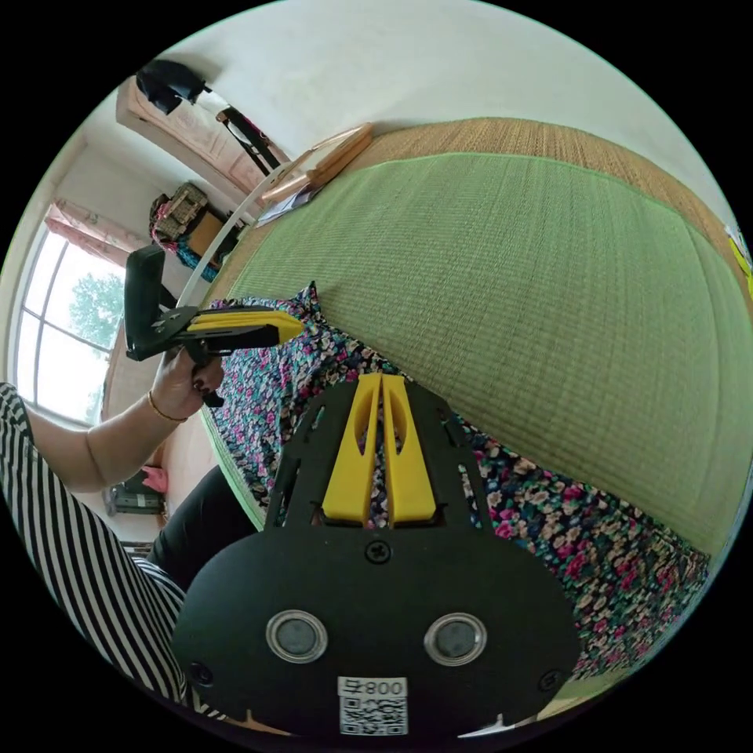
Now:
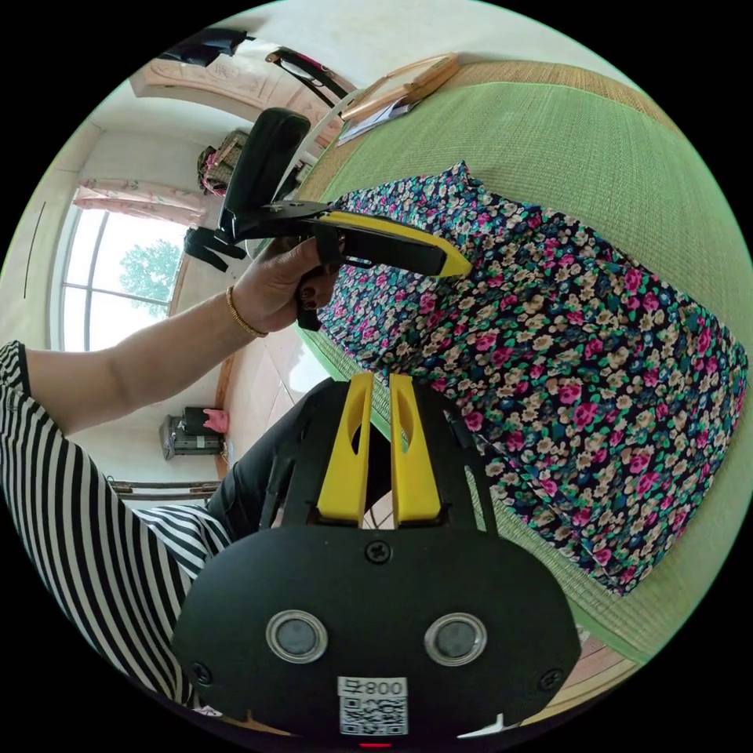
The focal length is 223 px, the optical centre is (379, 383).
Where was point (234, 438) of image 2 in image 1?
[174, 498]
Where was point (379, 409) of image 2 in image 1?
[246, 498]
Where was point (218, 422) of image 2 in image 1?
[157, 481]
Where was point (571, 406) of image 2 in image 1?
hidden
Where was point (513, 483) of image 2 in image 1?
hidden
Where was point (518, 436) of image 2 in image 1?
hidden
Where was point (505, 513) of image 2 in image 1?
hidden
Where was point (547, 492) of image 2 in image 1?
hidden
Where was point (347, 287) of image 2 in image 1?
[231, 394]
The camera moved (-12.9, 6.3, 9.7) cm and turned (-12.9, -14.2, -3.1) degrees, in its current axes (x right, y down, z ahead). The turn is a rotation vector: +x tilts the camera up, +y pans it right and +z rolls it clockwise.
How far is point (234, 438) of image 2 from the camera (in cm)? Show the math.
Match in image 1: (174, 498)
Lens distortion: too large to triangulate
Depth ≈ 253.7 cm
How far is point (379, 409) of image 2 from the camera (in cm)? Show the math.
Match in image 1: (246, 498)
Lens distortion: too large to triangulate
Depth ≈ 24.7 cm
